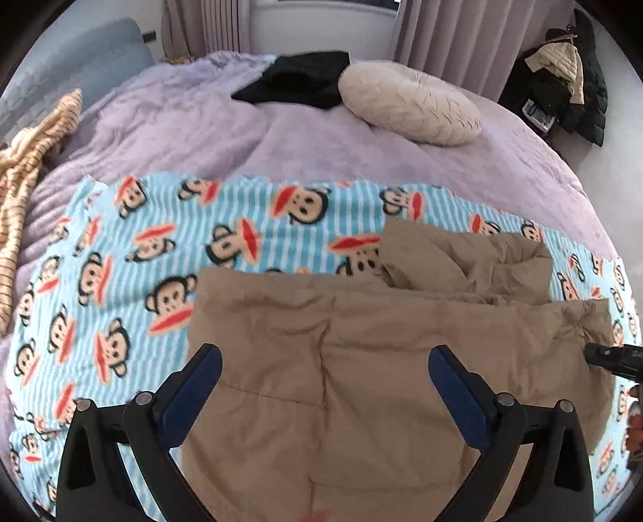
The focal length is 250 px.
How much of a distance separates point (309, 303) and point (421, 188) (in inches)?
10.52

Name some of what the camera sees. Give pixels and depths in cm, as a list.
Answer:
- monkey blanket (120, 281): 24.4 cm

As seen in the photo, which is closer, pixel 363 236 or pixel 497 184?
pixel 363 236

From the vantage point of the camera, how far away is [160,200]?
299 millimetres

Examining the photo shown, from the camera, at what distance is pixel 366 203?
0.320 metres

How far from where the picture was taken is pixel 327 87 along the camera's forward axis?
1.680ft

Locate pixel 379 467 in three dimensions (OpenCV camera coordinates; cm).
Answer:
(4.6, 16.0, 15.7)

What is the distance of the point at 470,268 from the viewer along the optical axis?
0.229 metres

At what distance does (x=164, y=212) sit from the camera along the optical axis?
29.7cm

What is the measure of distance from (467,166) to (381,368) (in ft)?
1.510

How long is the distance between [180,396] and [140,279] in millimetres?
265

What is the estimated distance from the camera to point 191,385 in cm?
7.2

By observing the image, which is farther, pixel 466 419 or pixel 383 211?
pixel 383 211

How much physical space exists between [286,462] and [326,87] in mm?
732

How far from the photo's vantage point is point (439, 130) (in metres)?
0.407

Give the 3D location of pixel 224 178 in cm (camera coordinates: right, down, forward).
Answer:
(-16.1, -15.5, 35.8)

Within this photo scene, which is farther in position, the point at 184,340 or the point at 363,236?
the point at 363,236

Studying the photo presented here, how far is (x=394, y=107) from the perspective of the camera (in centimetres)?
39.6
